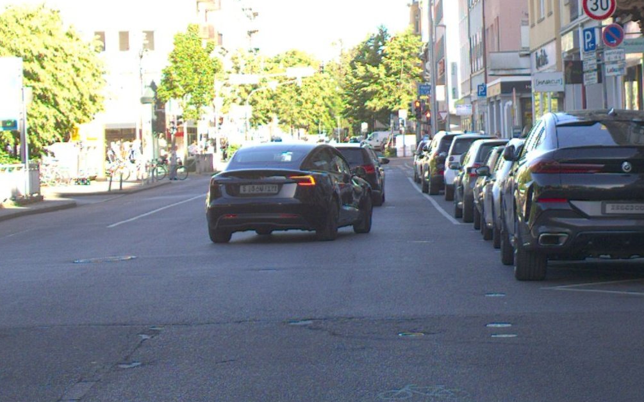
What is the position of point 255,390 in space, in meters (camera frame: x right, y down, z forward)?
(-0.39, 1.11, 12.96)

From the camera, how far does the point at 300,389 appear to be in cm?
1289

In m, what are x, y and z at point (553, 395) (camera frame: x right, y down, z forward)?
(1.30, 1.09, 12.35)

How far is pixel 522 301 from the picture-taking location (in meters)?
19.4

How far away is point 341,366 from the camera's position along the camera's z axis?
46.6ft

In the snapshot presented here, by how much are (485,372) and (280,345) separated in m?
2.51

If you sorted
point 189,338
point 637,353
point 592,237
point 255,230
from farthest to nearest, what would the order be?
point 255,230 > point 592,237 > point 189,338 > point 637,353

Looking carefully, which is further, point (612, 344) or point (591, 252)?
point (591, 252)

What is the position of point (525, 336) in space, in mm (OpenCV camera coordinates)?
(1494, 990, 16156)

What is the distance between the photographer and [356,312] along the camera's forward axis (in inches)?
721

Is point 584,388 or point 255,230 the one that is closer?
point 584,388

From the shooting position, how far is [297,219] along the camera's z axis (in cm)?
3054

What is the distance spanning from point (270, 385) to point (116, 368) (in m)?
1.61

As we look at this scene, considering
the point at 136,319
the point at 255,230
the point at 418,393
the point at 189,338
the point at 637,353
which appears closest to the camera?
the point at 418,393

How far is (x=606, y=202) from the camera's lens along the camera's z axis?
2058 centimetres

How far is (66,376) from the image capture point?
14099 millimetres

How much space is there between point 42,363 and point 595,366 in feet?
12.5

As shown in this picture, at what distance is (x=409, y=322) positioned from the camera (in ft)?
57.1

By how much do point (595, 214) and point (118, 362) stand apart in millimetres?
6990

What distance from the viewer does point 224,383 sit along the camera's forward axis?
44.0ft

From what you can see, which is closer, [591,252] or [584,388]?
[584,388]

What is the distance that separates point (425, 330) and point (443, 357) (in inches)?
75.3

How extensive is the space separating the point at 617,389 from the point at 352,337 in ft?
13.2
